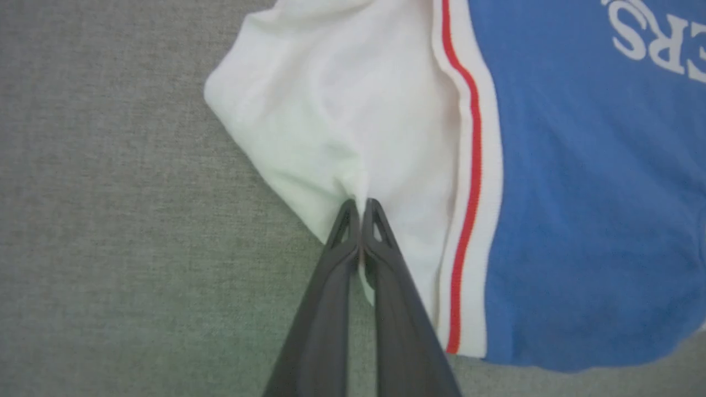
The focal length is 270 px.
Find which of the point at 218,192 and the point at 568,106 lies farther from the camera. The point at 568,106
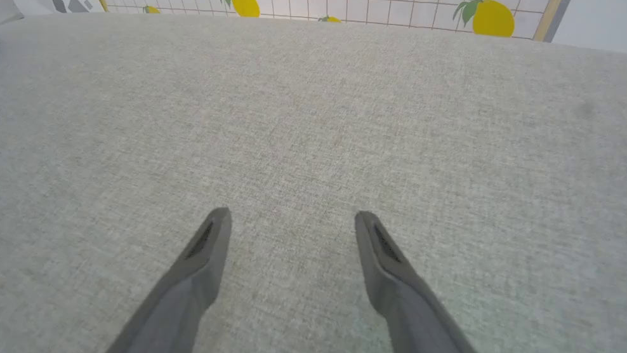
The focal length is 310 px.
Find which of the point at 442,153 and the point at 465,311 lies farther from the camera. The point at 442,153
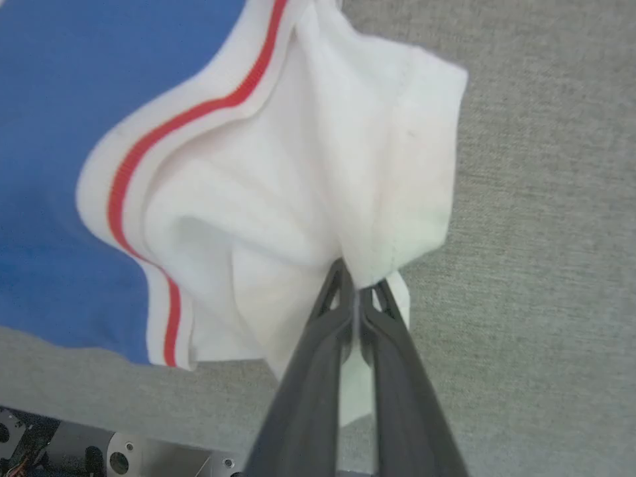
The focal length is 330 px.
Find which of the point at 5,339 and the point at 534,117 lies farther from the camera. The point at 5,339
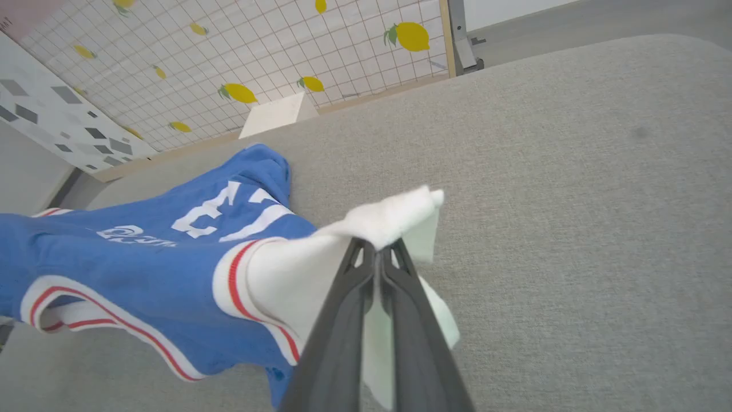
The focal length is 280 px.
Find which of the point at 676,205 and the point at 359,218 lies farther from the camera. The point at 676,205
